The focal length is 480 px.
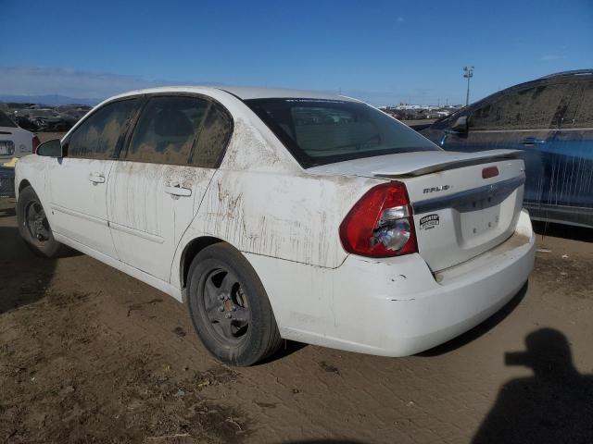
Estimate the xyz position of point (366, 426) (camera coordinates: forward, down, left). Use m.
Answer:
(2.33, 0.99, -0.34)

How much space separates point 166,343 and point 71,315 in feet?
3.03

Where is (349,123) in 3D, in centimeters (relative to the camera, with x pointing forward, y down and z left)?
(324, -66, -36)

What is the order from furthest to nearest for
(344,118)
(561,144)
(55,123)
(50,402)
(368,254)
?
(55,123)
(561,144)
(344,118)
(50,402)
(368,254)

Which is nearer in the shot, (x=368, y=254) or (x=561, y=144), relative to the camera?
(x=368, y=254)

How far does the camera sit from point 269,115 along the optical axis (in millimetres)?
2818

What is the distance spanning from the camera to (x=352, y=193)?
2158 mm

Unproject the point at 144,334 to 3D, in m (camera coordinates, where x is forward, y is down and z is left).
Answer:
(3.30, 0.77, 1.04)

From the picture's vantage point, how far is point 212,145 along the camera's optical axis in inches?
113

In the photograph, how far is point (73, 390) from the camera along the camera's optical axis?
8.63 feet

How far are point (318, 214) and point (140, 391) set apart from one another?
1404 millimetres

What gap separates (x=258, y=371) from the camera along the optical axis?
9.29 ft

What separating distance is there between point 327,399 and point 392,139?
1.70 meters

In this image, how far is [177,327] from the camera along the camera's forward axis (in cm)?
340

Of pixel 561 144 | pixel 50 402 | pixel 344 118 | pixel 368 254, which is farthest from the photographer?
pixel 561 144

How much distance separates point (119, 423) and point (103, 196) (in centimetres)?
178

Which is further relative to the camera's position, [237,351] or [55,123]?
[55,123]

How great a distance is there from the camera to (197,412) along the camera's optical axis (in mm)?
2445

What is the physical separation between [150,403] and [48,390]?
0.61 metres

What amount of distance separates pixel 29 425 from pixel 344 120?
2.49 metres

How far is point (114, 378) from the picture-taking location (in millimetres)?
2746

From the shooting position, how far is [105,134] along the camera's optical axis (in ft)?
12.6
